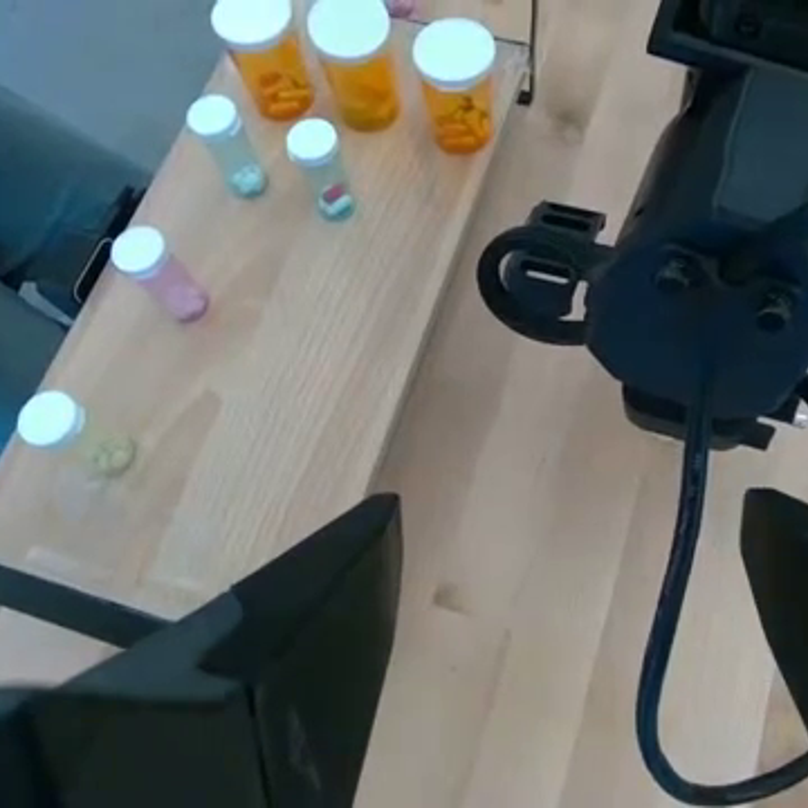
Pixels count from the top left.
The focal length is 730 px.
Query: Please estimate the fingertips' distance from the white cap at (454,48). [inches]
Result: 14.2 in.
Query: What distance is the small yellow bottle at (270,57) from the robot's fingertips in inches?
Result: 15.9 in.
